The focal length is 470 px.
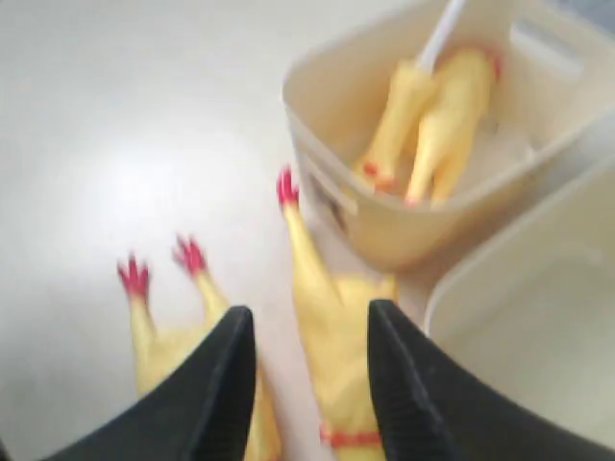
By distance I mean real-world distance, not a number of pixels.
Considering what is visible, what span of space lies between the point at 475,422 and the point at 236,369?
0.047 m

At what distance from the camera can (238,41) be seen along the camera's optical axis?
20.78 inches

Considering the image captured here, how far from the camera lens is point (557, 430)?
64 mm

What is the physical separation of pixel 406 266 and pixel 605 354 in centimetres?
15.5

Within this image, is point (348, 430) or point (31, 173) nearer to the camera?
point (348, 430)

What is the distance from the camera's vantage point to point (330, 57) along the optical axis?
0.357 metres

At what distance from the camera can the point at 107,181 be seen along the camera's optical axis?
0.439 meters

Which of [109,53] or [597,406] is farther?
[109,53]

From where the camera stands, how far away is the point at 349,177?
0.305 meters

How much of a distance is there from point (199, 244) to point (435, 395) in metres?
0.351

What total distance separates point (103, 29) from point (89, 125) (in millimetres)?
137

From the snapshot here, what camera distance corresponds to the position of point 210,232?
0.412m

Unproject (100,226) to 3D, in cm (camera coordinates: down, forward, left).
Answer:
(1.5, 41.7, 18.0)

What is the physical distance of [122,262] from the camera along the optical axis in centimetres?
40.0

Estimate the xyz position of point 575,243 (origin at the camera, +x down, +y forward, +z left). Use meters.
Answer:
(0.028, 0.386, -0.217)

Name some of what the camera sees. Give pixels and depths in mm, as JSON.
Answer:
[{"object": "slim chickens", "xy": [432, 115], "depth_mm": 383}, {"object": "plump chickens", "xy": [332, 327], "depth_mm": 306}]

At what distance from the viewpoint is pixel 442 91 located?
39.2cm
